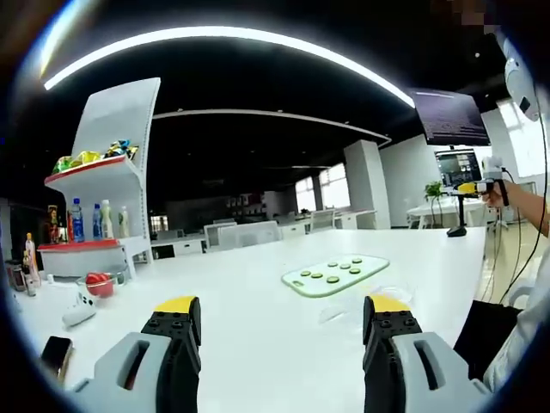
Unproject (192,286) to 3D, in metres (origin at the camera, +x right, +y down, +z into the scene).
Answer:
(-0.264, 0.231, 0.463)

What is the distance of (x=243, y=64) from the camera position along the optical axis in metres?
1.817

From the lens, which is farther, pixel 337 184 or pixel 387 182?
pixel 337 184

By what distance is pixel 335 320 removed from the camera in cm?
24.4

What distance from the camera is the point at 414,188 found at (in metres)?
3.882

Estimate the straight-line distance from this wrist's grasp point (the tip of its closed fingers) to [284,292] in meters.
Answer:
0.300

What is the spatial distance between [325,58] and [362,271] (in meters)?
2.161

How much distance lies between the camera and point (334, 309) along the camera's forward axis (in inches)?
11.00

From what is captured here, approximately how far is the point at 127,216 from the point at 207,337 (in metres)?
0.897

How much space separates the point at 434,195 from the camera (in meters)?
2.040

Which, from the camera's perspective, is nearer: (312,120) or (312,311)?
(312,311)

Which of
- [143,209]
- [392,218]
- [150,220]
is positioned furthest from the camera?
[392,218]

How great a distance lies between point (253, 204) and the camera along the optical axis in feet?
15.610

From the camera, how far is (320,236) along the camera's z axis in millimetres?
1202

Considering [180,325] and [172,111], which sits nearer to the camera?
[180,325]

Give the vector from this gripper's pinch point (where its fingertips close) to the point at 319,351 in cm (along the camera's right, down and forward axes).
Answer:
(5.2, 13.1, 5.2)

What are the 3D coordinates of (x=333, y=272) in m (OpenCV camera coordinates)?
(0.143, 0.170, 0.458)

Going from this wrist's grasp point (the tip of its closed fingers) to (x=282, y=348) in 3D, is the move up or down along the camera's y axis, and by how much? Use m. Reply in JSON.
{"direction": "down", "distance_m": 0.138}

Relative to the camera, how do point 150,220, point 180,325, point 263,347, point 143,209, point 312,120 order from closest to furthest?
point 180,325 < point 263,347 < point 143,209 < point 312,120 < point 150,220

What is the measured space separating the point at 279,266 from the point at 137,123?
4.010 feet

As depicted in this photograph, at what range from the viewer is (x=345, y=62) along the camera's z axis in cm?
146.0

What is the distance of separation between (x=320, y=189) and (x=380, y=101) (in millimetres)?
3447

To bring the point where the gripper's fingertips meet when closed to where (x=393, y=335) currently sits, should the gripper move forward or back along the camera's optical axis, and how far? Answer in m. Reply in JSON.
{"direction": "back", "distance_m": 0.071}

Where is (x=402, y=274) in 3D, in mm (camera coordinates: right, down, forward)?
(292, 154, 342)

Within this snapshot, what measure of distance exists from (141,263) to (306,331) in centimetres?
105.6

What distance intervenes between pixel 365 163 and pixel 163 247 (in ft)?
15.268

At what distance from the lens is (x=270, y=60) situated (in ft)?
5.997
